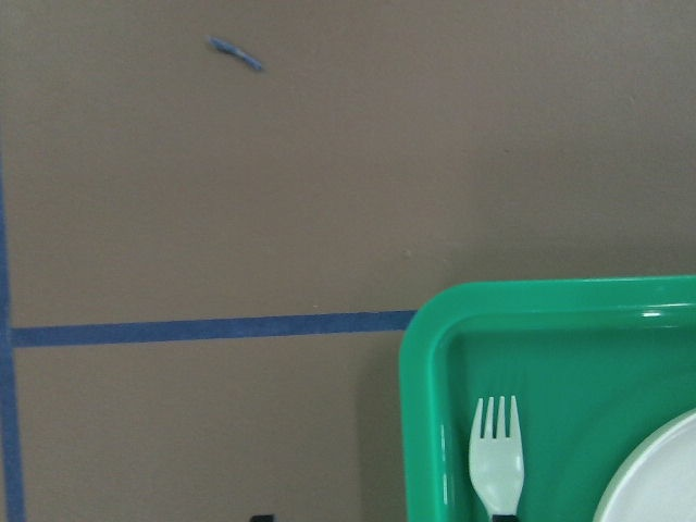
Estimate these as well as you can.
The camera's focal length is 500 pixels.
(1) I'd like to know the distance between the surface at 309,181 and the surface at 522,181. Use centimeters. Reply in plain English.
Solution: In the real scene, the surface at 309,181 and the surface at 522,181 are separated by 10.7cm, point to point.
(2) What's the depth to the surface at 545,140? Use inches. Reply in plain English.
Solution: The surface at 545,140 lies at roughly 10.0in from the camera.
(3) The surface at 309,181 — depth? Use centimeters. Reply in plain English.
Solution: The surface at 309,181 has a depth from the camera of 25.3cm.
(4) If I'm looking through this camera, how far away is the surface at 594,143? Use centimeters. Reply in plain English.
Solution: The estimated depth of the surface at 594,143 from the camera is 25.5cm.
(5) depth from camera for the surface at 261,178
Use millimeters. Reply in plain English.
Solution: The camera is separated from the surface at 261,178 by 253mm.
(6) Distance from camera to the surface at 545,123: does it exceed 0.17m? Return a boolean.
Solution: true
